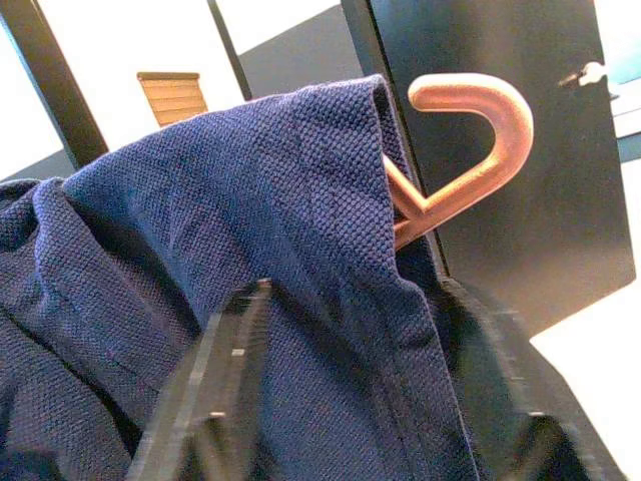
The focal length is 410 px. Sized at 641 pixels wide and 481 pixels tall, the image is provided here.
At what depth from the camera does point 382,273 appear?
0.082m

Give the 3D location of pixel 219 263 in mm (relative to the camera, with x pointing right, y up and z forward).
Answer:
(-25, -8, 102)

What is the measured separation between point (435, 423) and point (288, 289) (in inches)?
1.78

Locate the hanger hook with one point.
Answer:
(513, 128)

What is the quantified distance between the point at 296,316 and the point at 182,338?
3.5 centimetres

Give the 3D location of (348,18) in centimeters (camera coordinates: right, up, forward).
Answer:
(6.3, 49.2, 93.5)

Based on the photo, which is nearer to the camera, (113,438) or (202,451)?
(202,451)

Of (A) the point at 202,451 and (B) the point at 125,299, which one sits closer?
(A) the point at 202,451

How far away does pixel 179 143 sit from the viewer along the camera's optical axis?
9.5 cm

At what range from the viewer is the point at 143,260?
4.27 inches

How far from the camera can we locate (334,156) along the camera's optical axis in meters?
0.084

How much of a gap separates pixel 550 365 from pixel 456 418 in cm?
2.5

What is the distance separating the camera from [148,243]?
10.5 cm

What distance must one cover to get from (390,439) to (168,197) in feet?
0.263

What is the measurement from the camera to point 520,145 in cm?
8.4

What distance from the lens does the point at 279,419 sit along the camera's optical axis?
4.25 inches

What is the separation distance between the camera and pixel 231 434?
6.6cm

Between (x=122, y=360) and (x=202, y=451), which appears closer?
(x=202, y=451)
